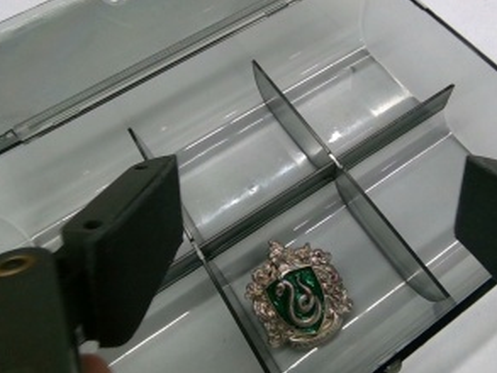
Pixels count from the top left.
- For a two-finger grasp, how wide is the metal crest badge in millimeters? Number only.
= 34
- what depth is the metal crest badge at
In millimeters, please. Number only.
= 133
